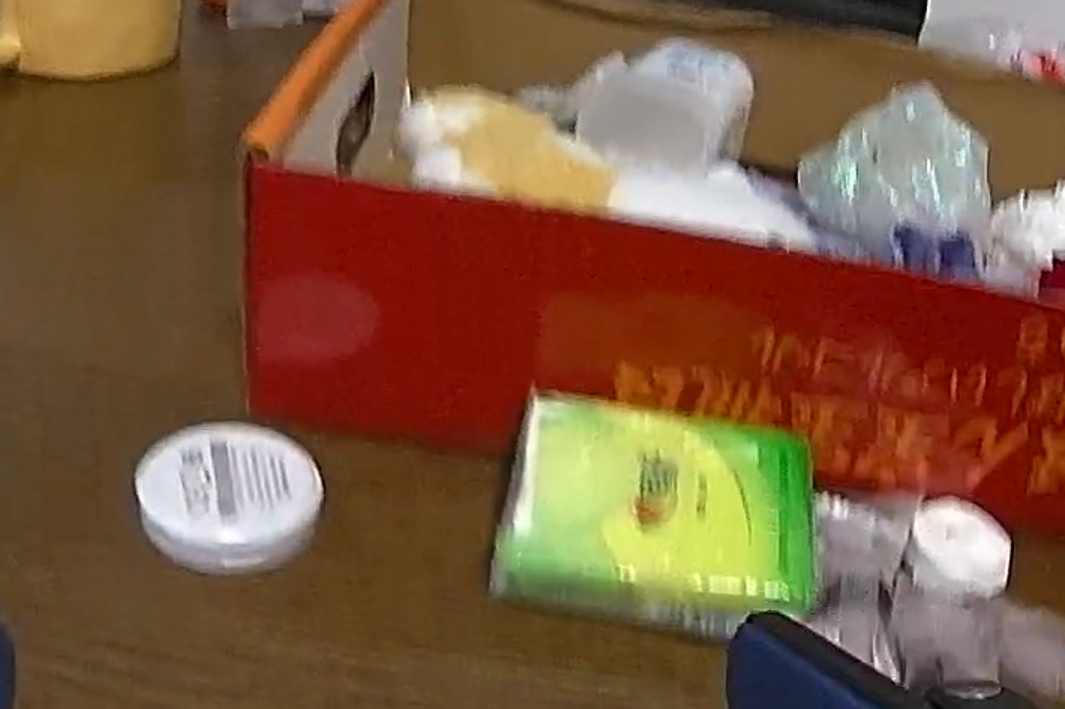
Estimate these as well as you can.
Which 3D move takes the green tissue pack @ x=660, y=514 to the small white roll @ x=960, y=552, stated as camera left/right, up/down and forward/back distances?
right by 8.1cm, down by 1.4cm and forward by 1.3cm
To get to the red cardboard box @ x=683, y=335, does the green tissue pack need to travel up or down in the frame?
up
Moving the flat white round tin @ x=228, y=495 toward the red cardboard box @ x=683, y=335: is that a move to the left or to the right in this view?
right
To put the red cardboard box @ x=683, y=335 at the flat white round tin @ x=228, y=495, which way in the frame must it move? Answer with up or down.
down
